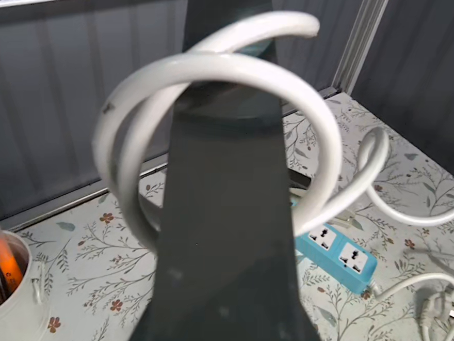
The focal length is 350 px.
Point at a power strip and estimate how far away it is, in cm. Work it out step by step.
Pixel: (326, 245)
Edge pixels: (325, 271), (349, 238)
Apparent size = sqrt((349 - 325)^2 + (271 - 238)^2) = 41 px
Real size ≈ 5.7 cm
Distance = focal length * real size / apparent size = 350 * 5.7 / 41 = 48.7 cm
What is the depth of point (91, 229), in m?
0.513
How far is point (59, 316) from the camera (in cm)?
42.5
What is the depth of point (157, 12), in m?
0.479
